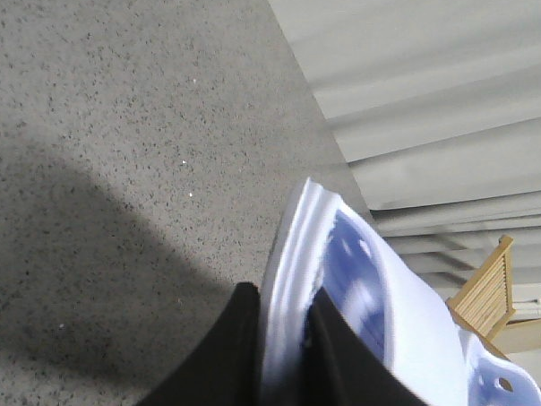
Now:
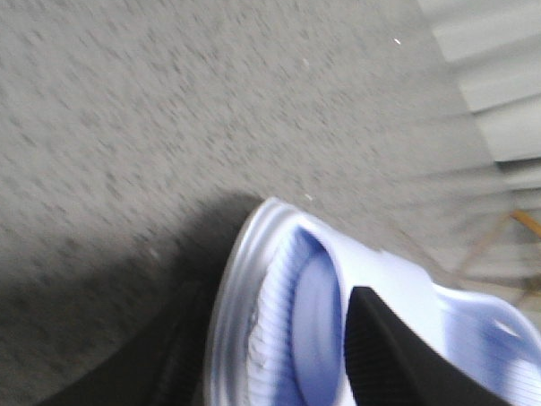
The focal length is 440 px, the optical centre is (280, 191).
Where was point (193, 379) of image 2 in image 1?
on the gripper
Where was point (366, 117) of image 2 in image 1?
[242, 130]
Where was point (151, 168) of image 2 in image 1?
[77, 104]
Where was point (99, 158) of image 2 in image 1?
[48, 87]
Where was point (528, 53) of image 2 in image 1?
[383, 118]
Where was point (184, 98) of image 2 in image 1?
[104, 72]
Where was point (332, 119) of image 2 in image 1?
[212, 121]
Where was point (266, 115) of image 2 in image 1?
[160, 101]
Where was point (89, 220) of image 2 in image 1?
[37, 118]
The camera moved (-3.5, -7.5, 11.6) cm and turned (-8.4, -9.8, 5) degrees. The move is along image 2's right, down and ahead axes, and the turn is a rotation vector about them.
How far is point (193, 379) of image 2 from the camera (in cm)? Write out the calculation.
Same point in image 1: it moves with the camera, so can't triangulate
Depth by eye ≈ 9.9 cm
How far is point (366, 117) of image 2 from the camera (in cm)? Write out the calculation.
Same point in image 1: (242, 130)
Lens distortion: small
Without the rotation = (242, 130) rotated by (8.4, 9.8, -5) degrees = (309, 63)
Disparity in x = 309 - 366 = -57 px
Pixels from centre = 309 - 280 = 29 px
Depth = (focal length · move right - pixels from centre · move ahead) / disparity = (440 · (-3.5) - 29 · 11.6) / (-57) = (-1540 - 336.4) / (-57) = -1876.4 / (-57) = 32.9 cm
